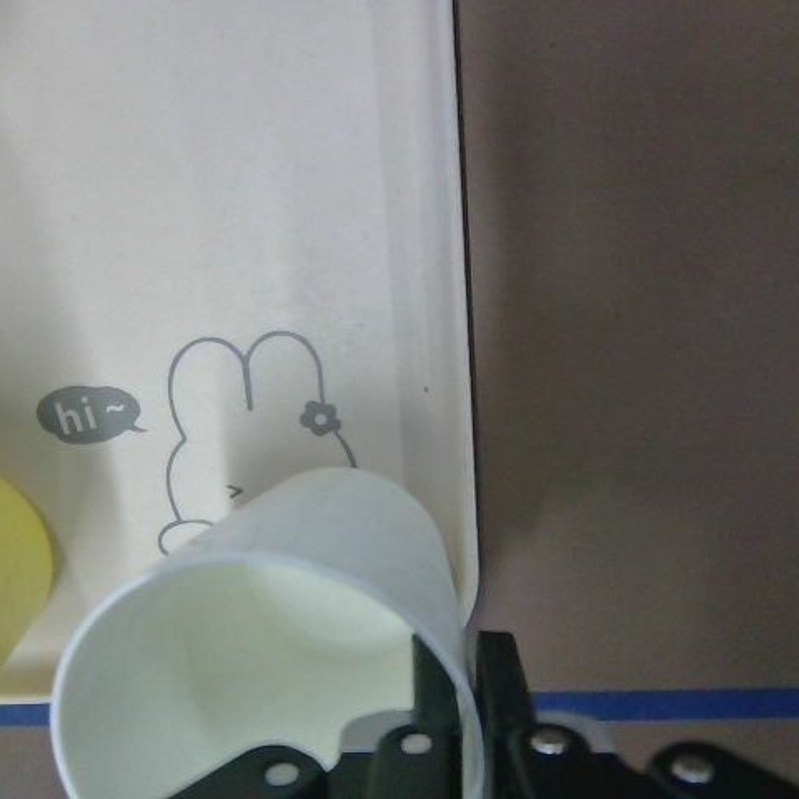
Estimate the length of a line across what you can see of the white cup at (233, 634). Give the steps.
Actual span ≈ 7.9 cm
Endpoints: (75, 634), (461, 634)
Span in pixels = 461 - 75 = 386 px
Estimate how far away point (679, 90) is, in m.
0.188
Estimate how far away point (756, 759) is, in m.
0.230
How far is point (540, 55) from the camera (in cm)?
18.7
